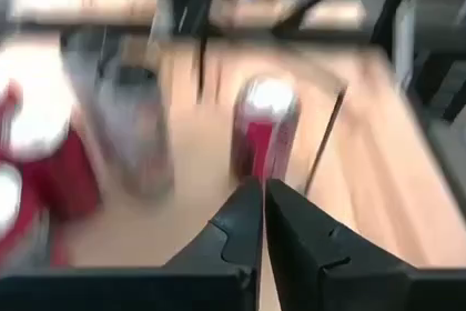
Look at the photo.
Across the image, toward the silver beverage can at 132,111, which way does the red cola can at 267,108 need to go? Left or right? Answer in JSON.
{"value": "left"}

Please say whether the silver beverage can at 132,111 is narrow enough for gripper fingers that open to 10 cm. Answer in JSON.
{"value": true}

